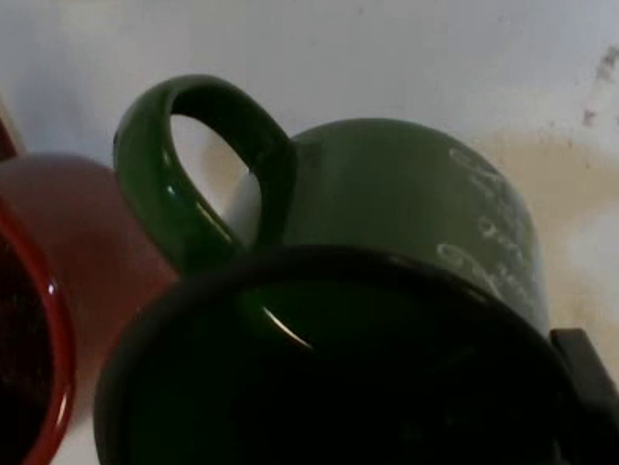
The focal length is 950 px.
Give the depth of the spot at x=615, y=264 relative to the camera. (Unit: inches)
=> About 11.4 inches
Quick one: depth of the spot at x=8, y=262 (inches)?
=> About 13.2 inches
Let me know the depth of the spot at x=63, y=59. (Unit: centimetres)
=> About 32.7 centimetres
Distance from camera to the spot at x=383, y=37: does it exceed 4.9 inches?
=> Yes
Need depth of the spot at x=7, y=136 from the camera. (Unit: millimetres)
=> About 328 millimetres
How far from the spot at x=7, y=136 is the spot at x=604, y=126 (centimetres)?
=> About 19.5 centimetres
